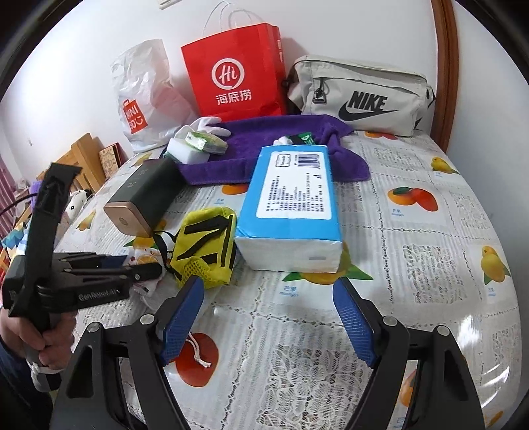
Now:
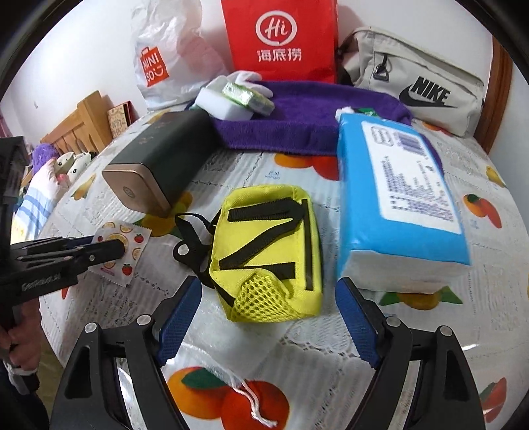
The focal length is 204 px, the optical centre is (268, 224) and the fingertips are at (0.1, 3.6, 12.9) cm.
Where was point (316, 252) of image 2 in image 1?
[230, 246]
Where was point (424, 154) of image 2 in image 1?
[317, 166]
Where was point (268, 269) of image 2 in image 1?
[202, 258]
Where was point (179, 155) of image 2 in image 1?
[156, 193]
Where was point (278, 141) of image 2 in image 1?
[223, 176]
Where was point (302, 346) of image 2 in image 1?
[225, 307]
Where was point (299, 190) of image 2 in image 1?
[227, 209]
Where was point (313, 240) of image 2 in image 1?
[230, 239]
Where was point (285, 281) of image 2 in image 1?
[211, 264]
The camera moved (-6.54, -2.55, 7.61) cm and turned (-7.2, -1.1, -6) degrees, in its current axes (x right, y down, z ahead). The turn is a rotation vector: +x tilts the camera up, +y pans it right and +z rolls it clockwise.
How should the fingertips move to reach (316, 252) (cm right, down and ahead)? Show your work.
Same point in image 1: (230, 246)
Lens distortion: small
With the camera's turn undone = (230, 246) rotated by (7.2, 1.1, 6) degrees = (233, 216)
Shift in x = 233 - 316 = -83 px
Pixels from centre = 233 - 268 = -35 px
Depth = (focal length * move right - pixels from centre * move ahead) / shift = (204 * (-6.54) - (-35) * 7.61) / (-83) = (-1334.16 - (-266.35)) / (-83) = -1067.81 / (-83) = 12.9 cm
Right of the camera = (x - centre x) * depth / focal length = (316 - 268) * 12.9 / 204 = 3.0 cm
Down from the camera = (y - centre y) * depth / focal length = (252 - 224) * 12.9 / 204 = 1.8 cm
Offset = (right, down, depth) - fingertips = (3.0, 1.8, 12.9) - (0.1, 3.6, 12.9) = (2.9, -1.8, 0.0) cm
Between the fingers? no
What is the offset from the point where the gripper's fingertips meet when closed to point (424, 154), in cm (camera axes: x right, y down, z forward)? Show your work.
Same point in image 1: (317, 166)
Lens distortion: too large to triangulate
Depth by eye ≈ 12.8 cm
Right of the camera ≈ 13.1 cm
Down from the camera ≈ -5.9 cm
Offset = (right, down, depth) - fingertips = (13.1, -5.9, 12.8) - (0.1, 3.6, 12.9) = (13.0, -9.5, -0.1) cm
Between the fingers? no
